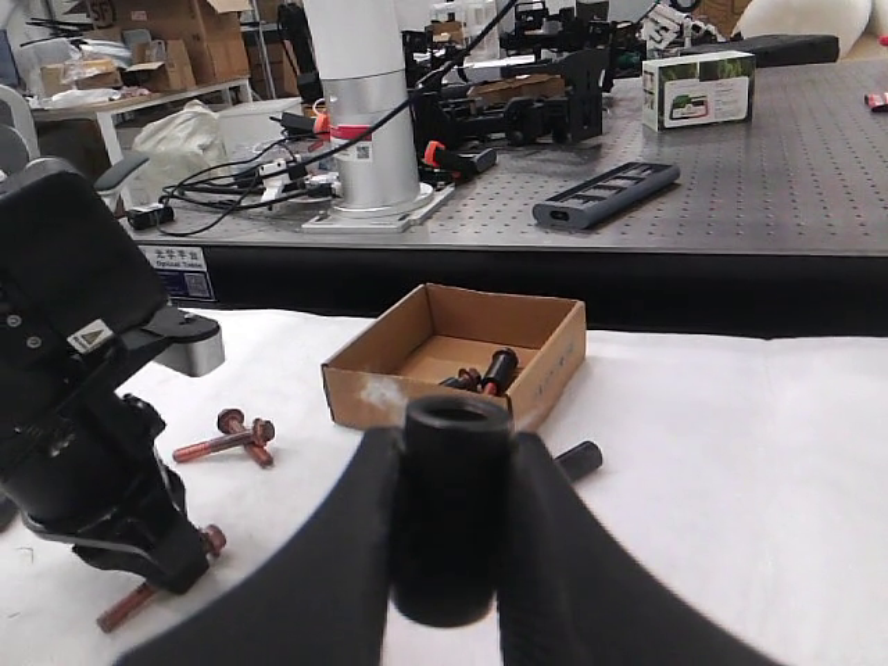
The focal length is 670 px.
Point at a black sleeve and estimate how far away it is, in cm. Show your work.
Pixel: (453, 534)
Endpoints: (438, 628), (462, 391)
Apparent span = √((462 - 438)² + (628 - 391)²) = 238 px
Actual span ≈ 3.8 cm
Depth = focal length · actual span / apparent span = 670 · 3.8 / 238 = 10.7 cm
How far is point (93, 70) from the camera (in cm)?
337.8
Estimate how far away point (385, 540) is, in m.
0.082
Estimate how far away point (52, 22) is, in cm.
375.0
